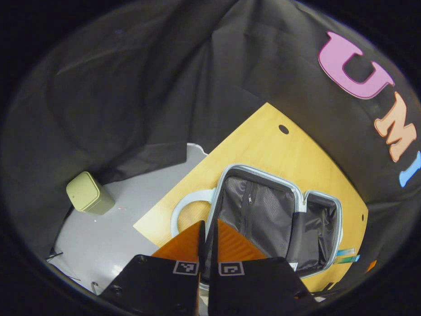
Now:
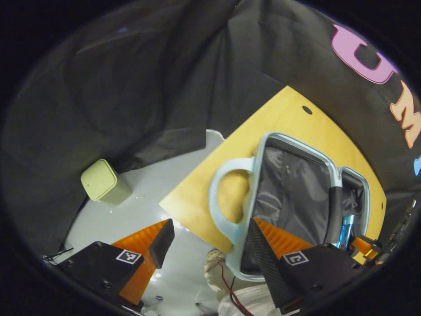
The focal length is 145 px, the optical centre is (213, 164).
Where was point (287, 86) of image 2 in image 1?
[266, 103]
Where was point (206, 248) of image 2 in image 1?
hidden
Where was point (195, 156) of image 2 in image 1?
[175, 171]
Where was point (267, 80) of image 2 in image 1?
[247, 96]
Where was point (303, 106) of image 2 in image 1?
[280, 126]
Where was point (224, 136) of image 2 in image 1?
[205, 151]
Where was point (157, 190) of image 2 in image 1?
[138, 202]
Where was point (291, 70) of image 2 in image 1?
[273, 86]
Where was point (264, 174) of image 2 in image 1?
[224, 203]
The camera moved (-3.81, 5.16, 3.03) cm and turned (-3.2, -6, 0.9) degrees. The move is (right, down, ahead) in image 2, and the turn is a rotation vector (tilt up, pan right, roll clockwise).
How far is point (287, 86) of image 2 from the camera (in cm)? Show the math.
In image 1: (266, 103)
Lens distortion: too large to triangulate
Depth by eye ≈ 54.2 cm
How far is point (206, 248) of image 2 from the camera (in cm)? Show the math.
In image 1: hidden, so can't triangulate
Depth by eye ≈ 73.4 cm
